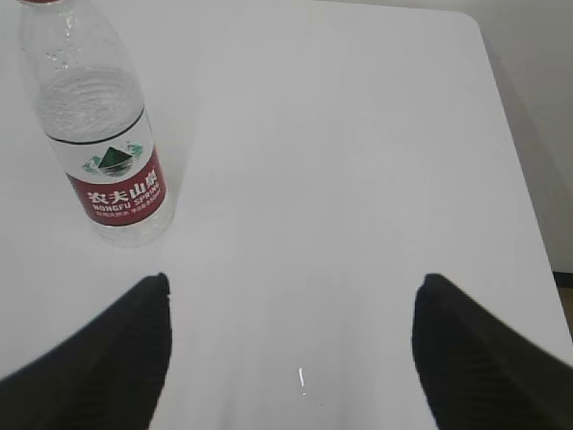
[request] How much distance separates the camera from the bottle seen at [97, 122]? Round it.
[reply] around 11 inches
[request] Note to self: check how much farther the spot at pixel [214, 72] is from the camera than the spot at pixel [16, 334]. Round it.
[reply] around 7 inches
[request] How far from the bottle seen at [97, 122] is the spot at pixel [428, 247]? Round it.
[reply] around 11 inches
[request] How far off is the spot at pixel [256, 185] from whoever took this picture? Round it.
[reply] around 17 inches
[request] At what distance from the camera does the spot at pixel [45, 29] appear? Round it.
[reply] around 10 inches
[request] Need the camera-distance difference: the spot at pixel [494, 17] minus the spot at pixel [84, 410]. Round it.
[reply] around 21 inches
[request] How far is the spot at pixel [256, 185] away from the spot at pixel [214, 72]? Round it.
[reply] around 6 inches
